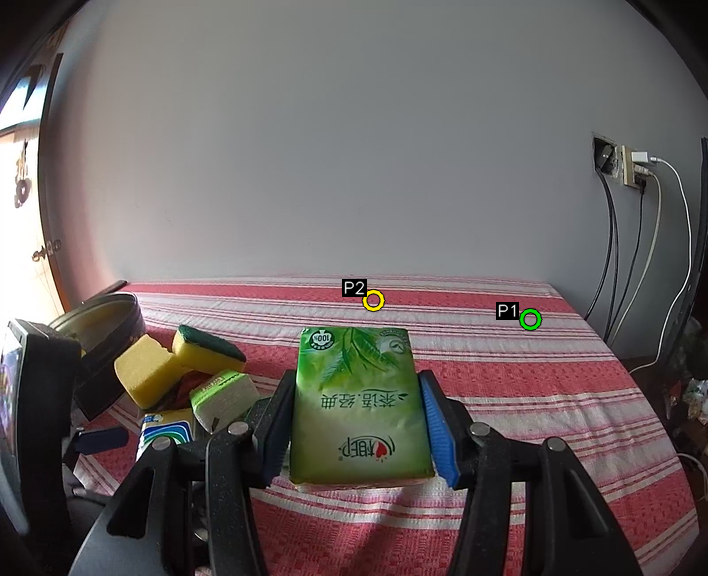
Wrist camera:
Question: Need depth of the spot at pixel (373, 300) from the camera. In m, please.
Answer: 0.354 m

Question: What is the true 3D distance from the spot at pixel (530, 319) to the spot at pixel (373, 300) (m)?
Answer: 0.205 m

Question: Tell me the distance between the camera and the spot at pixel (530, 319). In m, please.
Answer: 0.280 m

